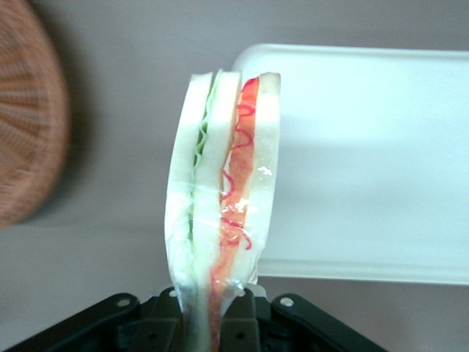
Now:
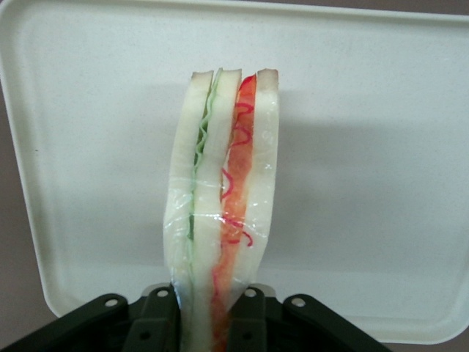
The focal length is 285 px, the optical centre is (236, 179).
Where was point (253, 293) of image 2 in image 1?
on the gripper
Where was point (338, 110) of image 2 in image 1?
[446, 113]
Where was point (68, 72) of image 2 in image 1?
hidden
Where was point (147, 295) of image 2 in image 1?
on the gripper
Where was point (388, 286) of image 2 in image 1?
out of view
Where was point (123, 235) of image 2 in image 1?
[285, 203]
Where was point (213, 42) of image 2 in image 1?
[367, 71]
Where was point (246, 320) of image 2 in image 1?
on the gripper
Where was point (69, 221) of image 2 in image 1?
hidden
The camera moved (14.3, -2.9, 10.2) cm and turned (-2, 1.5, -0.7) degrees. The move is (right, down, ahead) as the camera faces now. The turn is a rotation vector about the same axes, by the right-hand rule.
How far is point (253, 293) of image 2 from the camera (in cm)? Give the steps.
In image 1: it moves with the camera, so can't triangulate
Depth by eye ≈ 11.7 cm
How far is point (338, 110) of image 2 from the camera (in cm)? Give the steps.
In image 1: (446, 113)
Lens distortion: small
Corrected for the turn = (446, 113) rotated by (2, -1.5, 0.7) degrees = (437, 106)
Shift in x = 437 − 338 = 99 px
Pixels from centre = 437 − 236 = 201 px
Depth = (focal length × move right − pixels from centre × move ahead) ÷ shift = (285 × 14.3 − 201 × 10.2) ÷ 99 = (4075.5 − 2050.2) ÷ 99 = 2025.3 ÷ 99 = 20.5 cm
